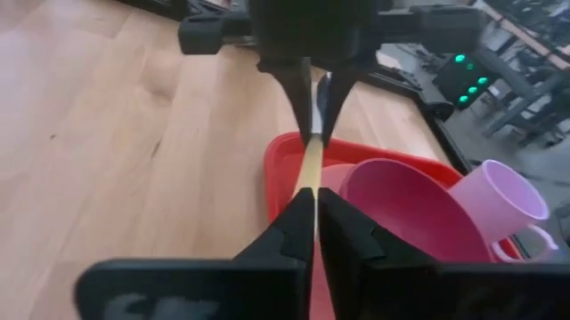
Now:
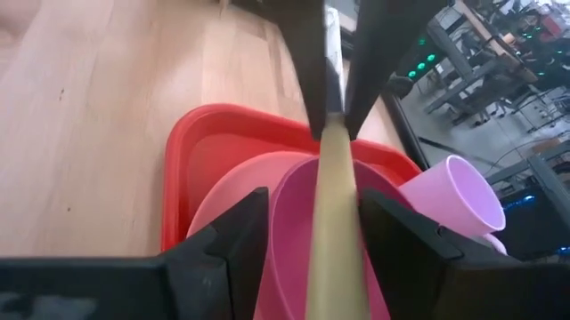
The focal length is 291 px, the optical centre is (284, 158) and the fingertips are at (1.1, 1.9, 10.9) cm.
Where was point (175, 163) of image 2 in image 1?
[270, 173]
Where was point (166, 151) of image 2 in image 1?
[263, 165]
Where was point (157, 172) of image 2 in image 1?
[258, 179]
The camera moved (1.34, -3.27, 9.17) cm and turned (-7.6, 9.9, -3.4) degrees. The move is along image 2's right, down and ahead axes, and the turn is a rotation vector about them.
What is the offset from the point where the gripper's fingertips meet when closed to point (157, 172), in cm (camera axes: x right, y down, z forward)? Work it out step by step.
Same point in image 1: (258, 179)
Lens distortion: small
With the camera's turn undone = (258, 179) rotated by (7.6, -9.9, 3.4) degrees = (206, 137)
Disparity in x = 206 − 157 = 49 px
Pixels from centre = 206 − 284 = -78 px
Depth = (focal length × move right − pixels from centre × move ahead) / disparity = (291 × 1.34 − (-78) × 9.17) / 49 = (389.94 − (-715.26)) / 49 = 1105.2 / 49 = 22.6 cm
Right of the camera = (x − centre x) × depth / focal length = (157 − 284) × 22.6 / 291 = -9.9 cm
Down from the camera = (y − centre y) × depth / focal length = (172 − 158) × 22.6 / 291 = 1.1 cm
From the fingertips = (right, down, depth) − fingertips = (-9.9, 1.1, 22.6) − (1.1, 1.9, 10.9) = (-11.0, -0.8, 11.7) cm
Between the fingers? no
